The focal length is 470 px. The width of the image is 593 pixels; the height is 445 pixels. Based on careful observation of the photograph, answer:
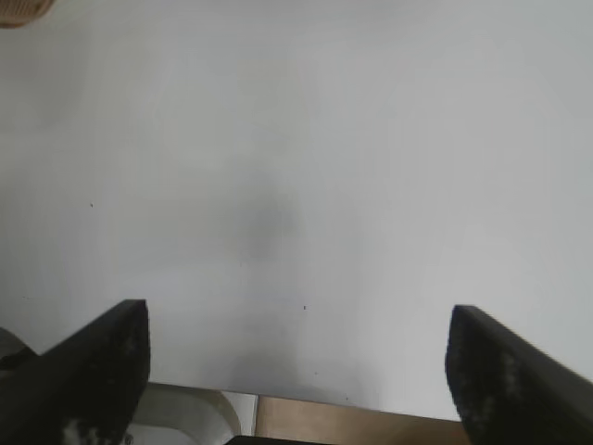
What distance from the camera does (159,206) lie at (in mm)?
347

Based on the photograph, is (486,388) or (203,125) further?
(203,125)

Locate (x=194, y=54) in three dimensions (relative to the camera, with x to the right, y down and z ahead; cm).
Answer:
(-8.4, -12.6, 38.0)

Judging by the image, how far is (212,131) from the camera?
0.36 m

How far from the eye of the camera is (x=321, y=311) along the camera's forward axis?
0.32 metres

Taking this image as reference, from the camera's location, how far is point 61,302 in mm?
329

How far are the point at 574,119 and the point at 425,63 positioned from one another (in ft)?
0.38

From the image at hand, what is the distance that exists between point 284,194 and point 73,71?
19.5cm

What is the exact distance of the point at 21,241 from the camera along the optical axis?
1.125 ft

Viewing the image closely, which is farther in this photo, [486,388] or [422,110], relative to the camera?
[422,110]

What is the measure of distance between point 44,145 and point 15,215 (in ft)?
0.18

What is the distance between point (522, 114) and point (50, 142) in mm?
353

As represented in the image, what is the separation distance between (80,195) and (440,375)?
282mm

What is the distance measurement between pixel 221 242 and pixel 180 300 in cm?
4.9

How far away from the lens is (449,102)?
14.12 inches

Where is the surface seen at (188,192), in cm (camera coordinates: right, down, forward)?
(-8.2, -1.5, 34.9)

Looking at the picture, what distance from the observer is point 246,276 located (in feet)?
1.08

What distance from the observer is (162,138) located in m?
0.36

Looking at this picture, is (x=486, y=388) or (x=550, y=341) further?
(x=550, y=341)

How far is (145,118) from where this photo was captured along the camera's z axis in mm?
366

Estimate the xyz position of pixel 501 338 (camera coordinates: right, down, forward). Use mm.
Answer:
(42, 26, 100)
